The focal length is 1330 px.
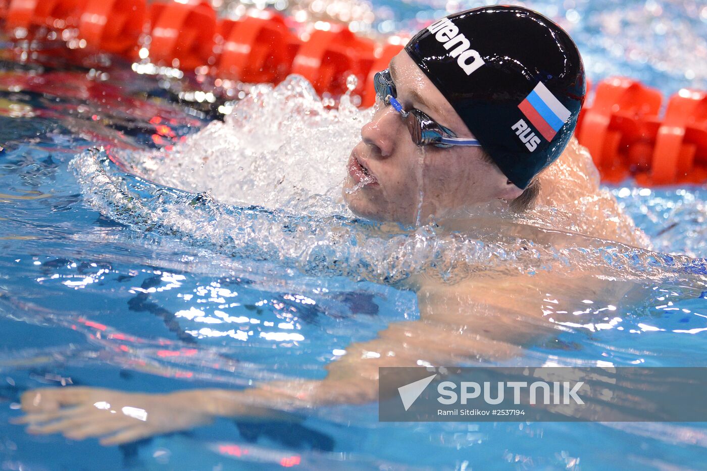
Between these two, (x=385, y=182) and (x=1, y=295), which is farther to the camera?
(x=385, y=182)

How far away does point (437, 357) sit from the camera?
9.06 ft

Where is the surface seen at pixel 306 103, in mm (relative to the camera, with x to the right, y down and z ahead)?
(-182, -508, 5129)

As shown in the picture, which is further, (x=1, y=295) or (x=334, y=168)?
(x=334, y=168)

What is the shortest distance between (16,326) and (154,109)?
10.7 ft

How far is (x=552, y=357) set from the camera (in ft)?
9.61

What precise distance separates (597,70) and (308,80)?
3.99 metres

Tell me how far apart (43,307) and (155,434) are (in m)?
0.59

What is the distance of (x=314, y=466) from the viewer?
7.57ft

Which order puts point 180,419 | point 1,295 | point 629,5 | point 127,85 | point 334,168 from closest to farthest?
point 180,419
point 1,295
point 334,168
point 127,85
point 629,5

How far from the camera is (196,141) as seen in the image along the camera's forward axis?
16.0ft

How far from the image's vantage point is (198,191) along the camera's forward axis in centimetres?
426

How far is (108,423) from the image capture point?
90.4 inches

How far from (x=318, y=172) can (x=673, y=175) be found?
9.16ft

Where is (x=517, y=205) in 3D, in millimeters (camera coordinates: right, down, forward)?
(460, -85, 3736)

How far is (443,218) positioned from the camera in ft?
11.5

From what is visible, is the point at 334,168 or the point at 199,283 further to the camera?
the point at 334,168

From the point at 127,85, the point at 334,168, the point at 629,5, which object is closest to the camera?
the point at 334,168

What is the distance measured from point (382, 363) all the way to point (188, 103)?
372cm

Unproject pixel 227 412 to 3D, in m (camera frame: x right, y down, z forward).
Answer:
(-0.23, 0.32, 2.43)

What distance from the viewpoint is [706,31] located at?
1145 cm

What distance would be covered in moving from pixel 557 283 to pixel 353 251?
0.52 metres

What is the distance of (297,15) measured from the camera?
1098 cm
